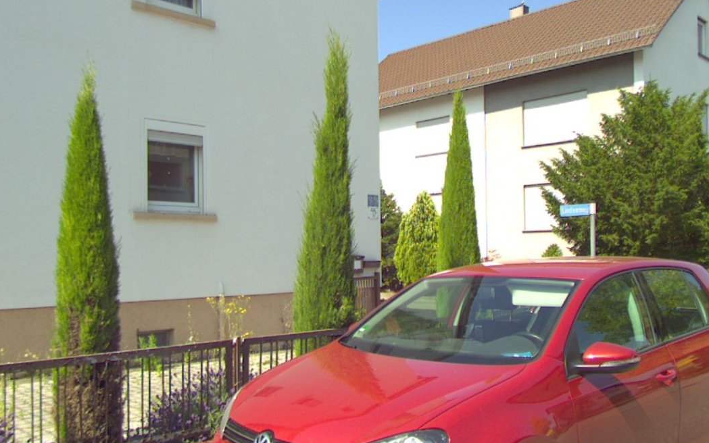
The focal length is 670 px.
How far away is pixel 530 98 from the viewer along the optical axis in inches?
921

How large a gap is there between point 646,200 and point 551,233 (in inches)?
207

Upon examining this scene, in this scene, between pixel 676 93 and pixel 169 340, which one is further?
pixel 676 93

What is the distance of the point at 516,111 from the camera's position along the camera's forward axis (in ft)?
77.6

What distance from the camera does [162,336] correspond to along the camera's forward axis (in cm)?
889

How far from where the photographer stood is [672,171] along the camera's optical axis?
17.3m

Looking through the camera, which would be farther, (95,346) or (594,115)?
(594,115)

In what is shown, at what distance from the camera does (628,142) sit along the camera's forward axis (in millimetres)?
18598

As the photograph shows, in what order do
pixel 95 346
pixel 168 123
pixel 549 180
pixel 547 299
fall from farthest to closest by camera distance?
pixel 549 180, pixel 168 123, pixel 95 346, pixel 547 299

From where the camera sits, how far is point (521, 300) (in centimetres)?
419

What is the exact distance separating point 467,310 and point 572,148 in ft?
60.2

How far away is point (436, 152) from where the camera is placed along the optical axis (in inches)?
1015

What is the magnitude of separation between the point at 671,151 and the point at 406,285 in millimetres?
14369

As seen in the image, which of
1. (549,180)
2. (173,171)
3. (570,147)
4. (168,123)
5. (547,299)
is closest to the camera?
(547,299)

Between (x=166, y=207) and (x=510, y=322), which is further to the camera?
(x=166, y=207)

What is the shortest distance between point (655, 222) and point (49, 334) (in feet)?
50.5

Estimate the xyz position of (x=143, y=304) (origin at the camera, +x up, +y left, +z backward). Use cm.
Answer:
(-107, 279, -859)

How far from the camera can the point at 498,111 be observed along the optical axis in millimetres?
24104

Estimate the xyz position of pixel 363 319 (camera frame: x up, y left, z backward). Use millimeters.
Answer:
(-627, -51, -4493)

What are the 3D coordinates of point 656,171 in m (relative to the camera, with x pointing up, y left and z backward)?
(1.16, -7.37, -17.49)

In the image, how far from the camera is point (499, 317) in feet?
18.3

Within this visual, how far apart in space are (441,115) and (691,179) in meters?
9.89

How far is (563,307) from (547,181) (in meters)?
19.9
